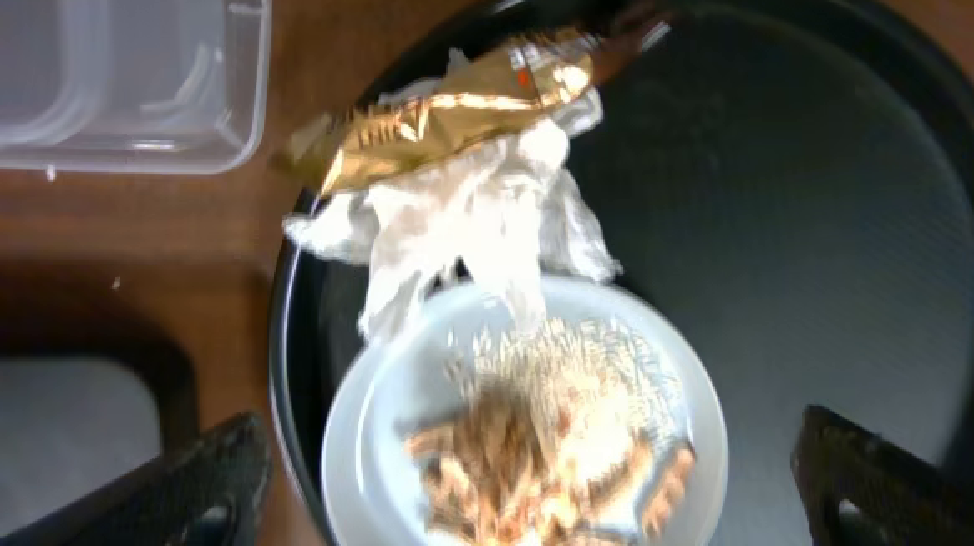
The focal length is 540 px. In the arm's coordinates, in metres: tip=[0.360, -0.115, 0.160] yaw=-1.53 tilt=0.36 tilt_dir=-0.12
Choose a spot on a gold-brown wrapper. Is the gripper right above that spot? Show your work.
Gold-brown wrapper: pixel (351, 151)
Where the gripper would land: (515, 290)
Gap right in the picture ~ -0.060 m
Gap up in the picture ~ 0.057 m
Picture right, in the arm's axes = (cos(yaw), sin(yaw)) = (cos(-1.53), sin(-1.53)) = (0.041, -0.999)
Picture up, in the arm's axes = (-sin(yaw), cos(yaw)) = (0.999, 0.041)
Move = gap right * picture right + gap up * picture up = -0.060 * (0.041, -0.999) + 0.057 * (0.999, 0.041) = (0.054, 0.062) m
New position = tip + move = (0.360, -0.115) + (0.054, 0.062) = (0.414, -0.053) m
Distance to move = sqrt(0.054**2 + 0.062**2) = 0.082 m
Lined up (within 0.02 m)? 0.082 >= 0.02, so no
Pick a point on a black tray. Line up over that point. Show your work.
Black tray: pixel (796, 169)
Where the gripper would land: (515, 290)
Gap right in the picture ~ 0.135 m
Gap up in the picture ~ 0.056 m
Picture right, in the arm's axes = (cos(yaw), sin(yaw)) = (cos(-1.53), sin(-1.53)) = (0.041, -0.999)
Picture up, in the arm's axes = (-sin(yaw), cos(yaw)) = (0.999, 0.041)
Move = gap right * picture right + gap up * picture up = 0.135 * (0.041, -0.999) + 0.056 * (0.999, 0.041) = (0.061, -0.133) m
New position = tip + move = (0.360, -0.115) + (0.061, -0.133) = (0.421, -0.248) m
Distance to move = sqrt(0.061**2 + (-0.133)**2) = 0.146 m
Already lined up (within 0.02 m)? 0.146 >= 0.02, so no
